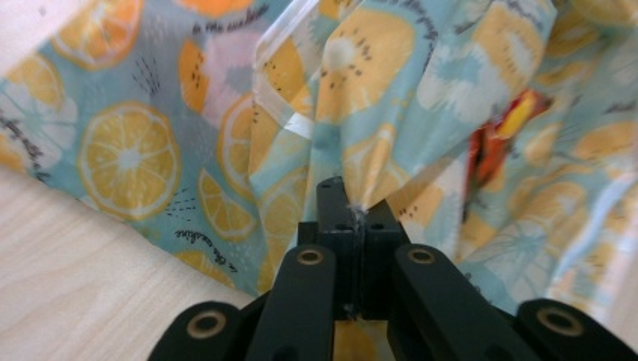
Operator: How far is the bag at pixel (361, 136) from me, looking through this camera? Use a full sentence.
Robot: The camera is separated from the bag at pixel (361, 136) by 97 millimetres.
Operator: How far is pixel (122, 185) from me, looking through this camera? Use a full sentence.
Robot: The camera is separated from pixel (122, 185) by 151 millimetres.
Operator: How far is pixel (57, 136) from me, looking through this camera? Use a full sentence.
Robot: The camera is separated from pixel (57, 136) by 156 millimetres.
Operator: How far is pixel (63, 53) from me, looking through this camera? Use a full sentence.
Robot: The camera is separated from pixel (63, 53) by 155 millimetres.
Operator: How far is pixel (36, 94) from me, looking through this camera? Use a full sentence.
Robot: The camera is separated from pixel (36, 94) by 156 millimetres.
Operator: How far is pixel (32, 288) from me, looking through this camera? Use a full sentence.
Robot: The camera is separated from pixel (32, 288) by 150 millimetres.
